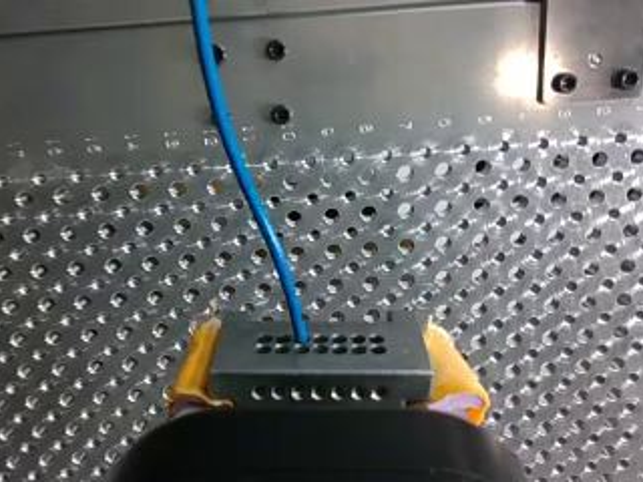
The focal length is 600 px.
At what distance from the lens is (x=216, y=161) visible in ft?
1.032

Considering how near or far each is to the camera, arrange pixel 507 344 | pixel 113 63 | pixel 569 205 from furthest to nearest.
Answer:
pixel 507 344 → pixel 569 205 → pixel 113 63

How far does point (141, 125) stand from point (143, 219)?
0.162 ft

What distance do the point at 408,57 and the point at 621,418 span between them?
248 millimetres

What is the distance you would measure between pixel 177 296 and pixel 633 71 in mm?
259

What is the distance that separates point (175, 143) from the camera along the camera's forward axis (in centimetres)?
31.1

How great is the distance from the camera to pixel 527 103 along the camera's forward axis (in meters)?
0.310

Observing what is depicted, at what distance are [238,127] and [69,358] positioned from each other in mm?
165

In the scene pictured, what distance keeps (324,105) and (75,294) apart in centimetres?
17.1

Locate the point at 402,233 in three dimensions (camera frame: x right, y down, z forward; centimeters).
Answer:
(4.4, -0.4, 32.8)

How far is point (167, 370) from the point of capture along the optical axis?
1.138ft

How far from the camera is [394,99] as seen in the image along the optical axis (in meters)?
0.308

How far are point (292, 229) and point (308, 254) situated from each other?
1.6cm

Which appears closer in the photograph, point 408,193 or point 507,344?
point 408,193

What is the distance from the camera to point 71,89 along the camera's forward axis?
0.993 feet

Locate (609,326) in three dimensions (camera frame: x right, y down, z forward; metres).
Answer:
(0.164, 0.049, 0.347)

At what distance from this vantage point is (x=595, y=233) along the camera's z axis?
0.334m

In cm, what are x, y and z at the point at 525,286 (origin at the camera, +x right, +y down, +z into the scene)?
(11.3, 2.5, 33.9)

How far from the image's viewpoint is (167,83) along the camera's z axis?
0.995ft

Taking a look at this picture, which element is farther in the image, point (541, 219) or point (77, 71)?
point (541, 219)

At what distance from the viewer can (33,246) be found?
0.324 m

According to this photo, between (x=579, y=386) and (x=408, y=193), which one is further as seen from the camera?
(x=579, y=386)

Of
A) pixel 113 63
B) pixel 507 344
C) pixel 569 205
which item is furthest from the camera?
pixel 507 344
